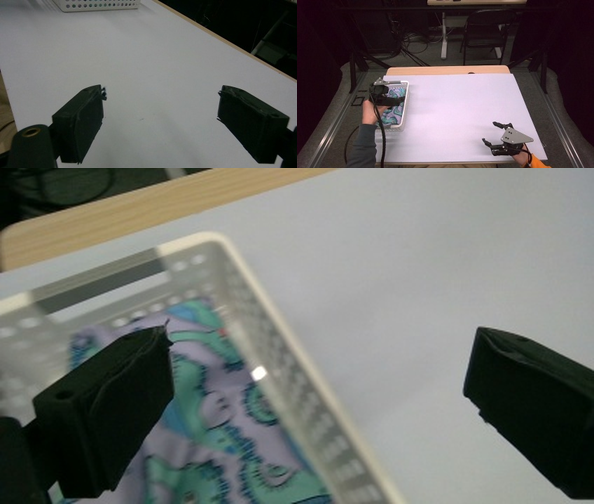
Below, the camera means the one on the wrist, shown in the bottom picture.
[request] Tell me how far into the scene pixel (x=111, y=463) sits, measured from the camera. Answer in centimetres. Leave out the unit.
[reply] 6.5
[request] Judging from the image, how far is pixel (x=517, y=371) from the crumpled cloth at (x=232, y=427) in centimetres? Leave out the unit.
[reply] 15.0
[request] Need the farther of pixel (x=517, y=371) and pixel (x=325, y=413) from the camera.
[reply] pixel (x=325, y=413)
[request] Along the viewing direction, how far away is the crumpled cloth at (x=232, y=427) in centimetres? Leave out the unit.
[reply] 18.2
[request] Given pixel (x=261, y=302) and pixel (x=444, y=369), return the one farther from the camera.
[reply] pixel (x=444, y=369)
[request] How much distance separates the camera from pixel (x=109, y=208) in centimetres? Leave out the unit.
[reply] 35.0
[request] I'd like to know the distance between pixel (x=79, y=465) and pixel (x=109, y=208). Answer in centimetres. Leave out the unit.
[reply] 38.0
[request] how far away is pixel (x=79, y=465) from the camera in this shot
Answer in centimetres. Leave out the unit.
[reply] 6.0
